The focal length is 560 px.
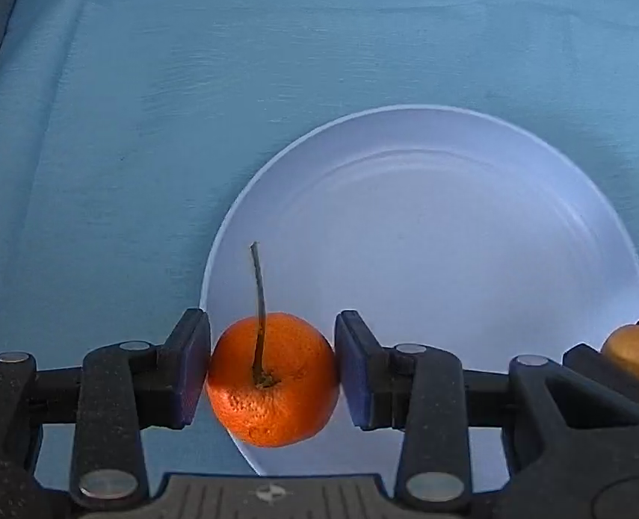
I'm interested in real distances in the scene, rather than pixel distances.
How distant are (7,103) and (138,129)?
8.2 centimetres

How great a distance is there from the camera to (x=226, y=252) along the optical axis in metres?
0.226

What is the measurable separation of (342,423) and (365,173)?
11.2 cm

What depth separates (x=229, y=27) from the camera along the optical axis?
0.294 metres

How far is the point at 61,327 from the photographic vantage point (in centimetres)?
23.0

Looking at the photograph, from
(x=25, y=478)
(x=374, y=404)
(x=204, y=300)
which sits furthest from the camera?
(x=204, y=300)

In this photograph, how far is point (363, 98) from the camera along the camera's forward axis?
28.0 cm

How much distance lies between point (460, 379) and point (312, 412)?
50 millimetres

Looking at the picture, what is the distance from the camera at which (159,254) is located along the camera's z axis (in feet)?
0.807

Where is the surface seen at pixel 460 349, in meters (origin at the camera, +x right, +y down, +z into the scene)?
(0.061, 0.039, 0.233)

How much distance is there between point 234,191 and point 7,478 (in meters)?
0.209

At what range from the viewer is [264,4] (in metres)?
0.301

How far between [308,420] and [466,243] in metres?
0.141

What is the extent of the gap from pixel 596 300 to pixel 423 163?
10.5cm

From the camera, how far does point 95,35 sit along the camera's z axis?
286 mm

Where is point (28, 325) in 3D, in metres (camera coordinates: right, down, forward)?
(-0.130, 0.033, 0.227)

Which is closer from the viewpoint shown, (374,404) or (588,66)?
(374,404)

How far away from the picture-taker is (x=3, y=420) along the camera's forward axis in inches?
2.80

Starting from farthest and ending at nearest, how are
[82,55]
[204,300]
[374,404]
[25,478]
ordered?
[82,55]
[204,300]
[374,404]
[25,478]

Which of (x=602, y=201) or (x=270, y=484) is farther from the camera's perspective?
(x=602, y=201)

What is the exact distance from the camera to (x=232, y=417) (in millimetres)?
135

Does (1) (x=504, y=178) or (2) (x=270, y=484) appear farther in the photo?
(1) (x=504, y=178)

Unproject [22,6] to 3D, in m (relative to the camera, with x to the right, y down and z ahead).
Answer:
(-0.196, -0.164, 0.303)
